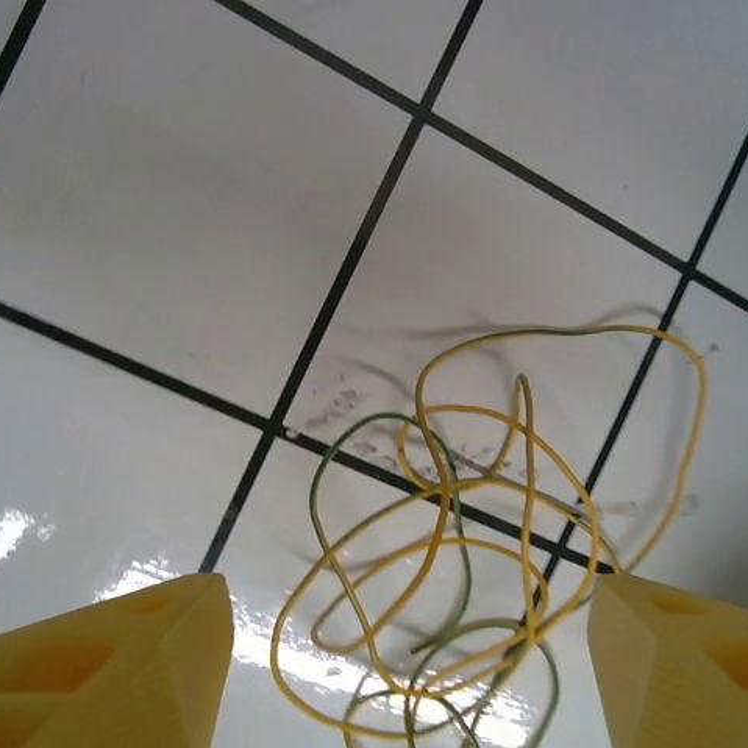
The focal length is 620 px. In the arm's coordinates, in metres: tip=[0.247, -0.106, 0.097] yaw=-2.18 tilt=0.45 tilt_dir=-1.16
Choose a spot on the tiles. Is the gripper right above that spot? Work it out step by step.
Tiles: at (139, 235)
Spot straight below the gripper: (332, 470)
Offset right in the image ≈ -0.051 m
Offset up in the image ≈ 0.067 m
Image right, in the arm's axes = (cos(yaw), sin(yaw)) = (cos(-2.18), sin(-2.18)) = (-0.572, -0.820)
Image up, in the arm's axes = (-sin(yaw), cos(yaw)) = (0.820, -0.572)
Move = offset right · image right + offset up · image up = -0.051 · (-0.572, -0.820) + 0.067 · (0.820, -0.572) = (0.084, 0.003) m
New position = tip + move = (0.247, -0.106) + (0.084, 0.003) = (0.331, -0.103) m
Distance to move = √(0.084² + 0.003²) = 0.084 m
Lined up (within 0.02 m)? 0.084 ≥ 0.02, so no
